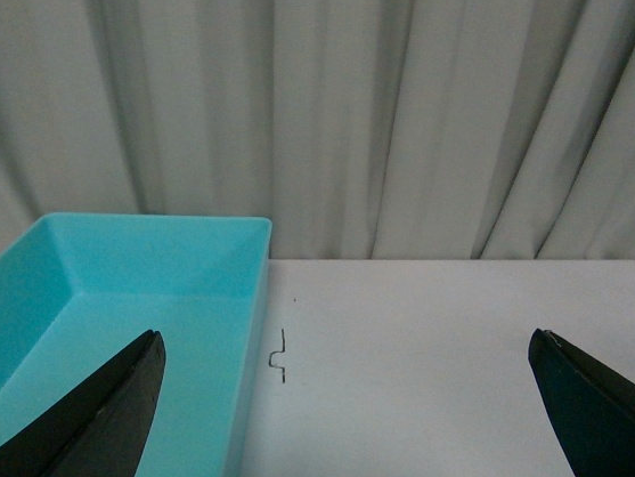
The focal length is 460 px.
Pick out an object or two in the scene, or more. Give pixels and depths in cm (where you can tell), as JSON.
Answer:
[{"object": "turquoise bin", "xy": [82, 322], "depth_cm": 47.2}, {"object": "small bent wire scrap", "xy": [283, 349]}]

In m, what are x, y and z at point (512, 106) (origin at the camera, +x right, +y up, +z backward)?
(0.207, 0.140, -0.490)

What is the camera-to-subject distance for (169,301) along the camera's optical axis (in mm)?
503

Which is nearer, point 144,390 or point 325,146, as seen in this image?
point 144,390

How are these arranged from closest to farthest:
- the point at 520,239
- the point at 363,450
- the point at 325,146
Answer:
the point at 363,450
the point at 325,146
the point at 520,239

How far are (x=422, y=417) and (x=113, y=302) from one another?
0.34 meters

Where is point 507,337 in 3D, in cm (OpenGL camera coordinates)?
(19.9, -10.3, -48.3)

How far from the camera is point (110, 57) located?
44.4cm

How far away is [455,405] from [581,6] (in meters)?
0.39

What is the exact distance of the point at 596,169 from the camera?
52.5cm

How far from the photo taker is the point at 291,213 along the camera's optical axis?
0.54 metres

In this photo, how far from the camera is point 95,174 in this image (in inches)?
19.72

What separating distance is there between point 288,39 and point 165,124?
6.15 inches

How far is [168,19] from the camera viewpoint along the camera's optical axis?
415mm

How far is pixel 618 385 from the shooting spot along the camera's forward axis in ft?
0.27

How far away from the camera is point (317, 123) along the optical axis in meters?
0.48

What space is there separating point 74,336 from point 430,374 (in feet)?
1.18

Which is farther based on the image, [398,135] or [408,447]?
[398,135]
